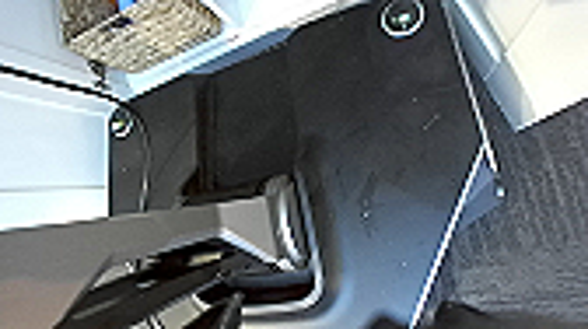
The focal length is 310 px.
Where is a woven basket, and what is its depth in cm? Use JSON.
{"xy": [145, 33], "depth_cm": 68.9}
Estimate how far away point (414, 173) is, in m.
0.39
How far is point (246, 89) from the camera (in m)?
0.56
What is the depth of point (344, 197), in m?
0.42
